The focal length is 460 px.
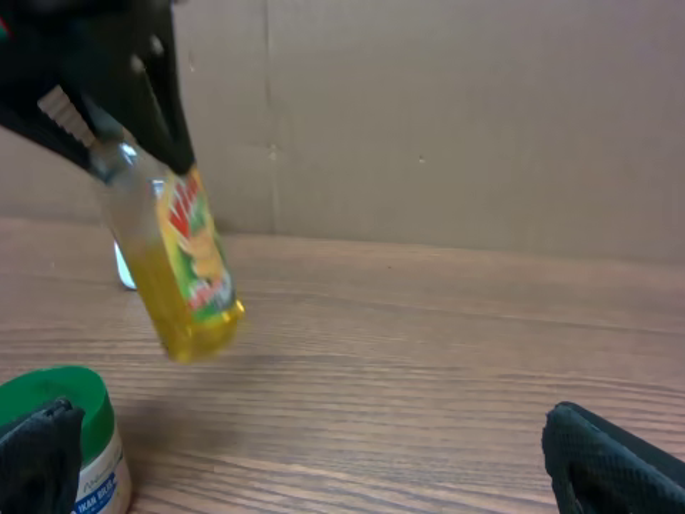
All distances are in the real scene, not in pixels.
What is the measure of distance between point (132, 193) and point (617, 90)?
534 millimetres

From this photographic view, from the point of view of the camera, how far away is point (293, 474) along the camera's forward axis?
0.300 meters

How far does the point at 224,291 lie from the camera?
0.880ft

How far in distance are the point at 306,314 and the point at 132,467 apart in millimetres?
217

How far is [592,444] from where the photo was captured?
8.0 centimetres

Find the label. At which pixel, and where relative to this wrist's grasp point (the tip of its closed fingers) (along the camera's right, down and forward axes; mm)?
(199, 246), offset (-74, -40, 154)

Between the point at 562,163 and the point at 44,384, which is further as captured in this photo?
the point at 562,163

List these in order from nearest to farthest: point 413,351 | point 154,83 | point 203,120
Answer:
point 154,83 → point 413,351 → point 203,120

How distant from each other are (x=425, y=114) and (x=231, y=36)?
0.255 m

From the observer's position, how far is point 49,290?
50.1 centimetres

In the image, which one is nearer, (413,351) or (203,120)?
(413,351)

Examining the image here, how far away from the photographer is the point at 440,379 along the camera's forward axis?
39.1cm

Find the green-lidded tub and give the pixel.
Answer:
[66, 383]

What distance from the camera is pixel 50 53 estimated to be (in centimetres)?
17.0

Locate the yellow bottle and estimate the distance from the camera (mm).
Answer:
[176,291], 247 mm

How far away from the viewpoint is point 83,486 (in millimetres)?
230

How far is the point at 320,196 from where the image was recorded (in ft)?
2.056

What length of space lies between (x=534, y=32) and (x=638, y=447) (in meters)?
0.545

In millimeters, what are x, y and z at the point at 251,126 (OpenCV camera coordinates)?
(-119, -171, 599)

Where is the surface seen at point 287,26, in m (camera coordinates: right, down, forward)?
(-0.065, -0.274, 0.543)
